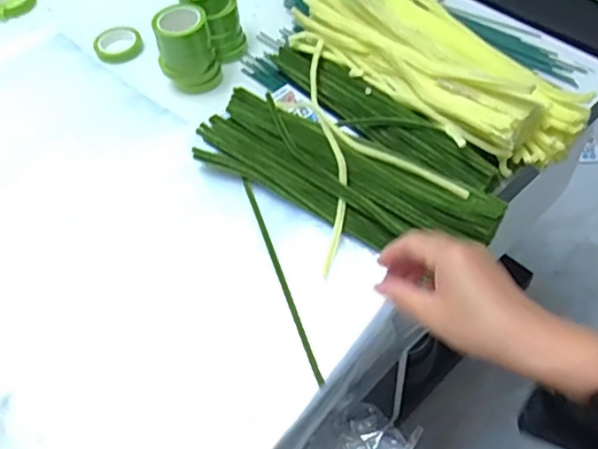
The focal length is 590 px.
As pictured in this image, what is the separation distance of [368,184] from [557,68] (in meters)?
0.327

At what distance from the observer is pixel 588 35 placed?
130.2 centimetres

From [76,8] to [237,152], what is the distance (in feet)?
1.392

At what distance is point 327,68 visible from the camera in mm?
677

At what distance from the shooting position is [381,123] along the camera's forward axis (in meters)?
0.621

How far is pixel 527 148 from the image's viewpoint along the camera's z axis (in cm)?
58.6

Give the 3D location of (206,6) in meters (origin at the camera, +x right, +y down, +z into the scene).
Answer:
(-0.109, -0.259, 0.714)

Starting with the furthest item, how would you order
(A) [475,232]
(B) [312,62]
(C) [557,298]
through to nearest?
(C) [557,298] → (B) [312,62] → (A) [475,232]

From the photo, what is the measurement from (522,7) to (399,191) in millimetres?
1080

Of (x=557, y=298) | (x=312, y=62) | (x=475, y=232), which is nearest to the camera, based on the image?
(x=475, y=232)

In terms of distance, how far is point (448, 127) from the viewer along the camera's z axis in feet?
1.946

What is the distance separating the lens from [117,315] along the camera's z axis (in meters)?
0.597

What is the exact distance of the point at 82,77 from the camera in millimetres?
776

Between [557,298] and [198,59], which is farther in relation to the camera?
[557,298]

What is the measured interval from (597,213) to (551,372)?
0.984 m

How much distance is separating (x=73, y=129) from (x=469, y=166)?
479 millimetres

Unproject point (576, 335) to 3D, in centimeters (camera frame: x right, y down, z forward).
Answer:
(16.6, 6.7, 34.4)

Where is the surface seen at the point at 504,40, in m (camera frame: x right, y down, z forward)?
(0.264, -0.236, 0.745)

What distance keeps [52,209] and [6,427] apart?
10.57 inches

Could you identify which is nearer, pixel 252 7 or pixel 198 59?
pixel 198 59

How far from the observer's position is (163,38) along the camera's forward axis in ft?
2.220

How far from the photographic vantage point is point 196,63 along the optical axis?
0.698m
